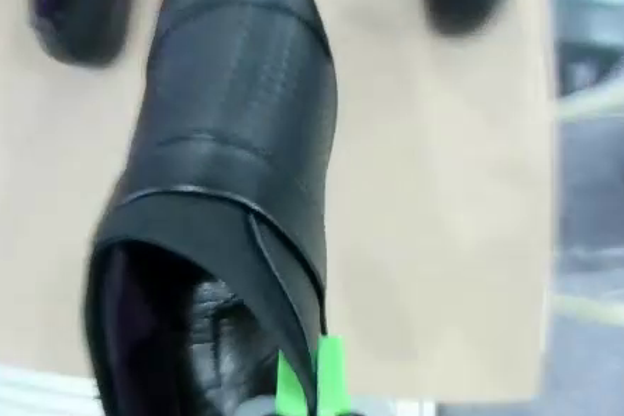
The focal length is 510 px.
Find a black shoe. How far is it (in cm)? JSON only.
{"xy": [207, 264], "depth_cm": 11.6}
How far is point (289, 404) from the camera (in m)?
0.118
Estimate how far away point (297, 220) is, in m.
0.133
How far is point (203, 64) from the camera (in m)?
0.151
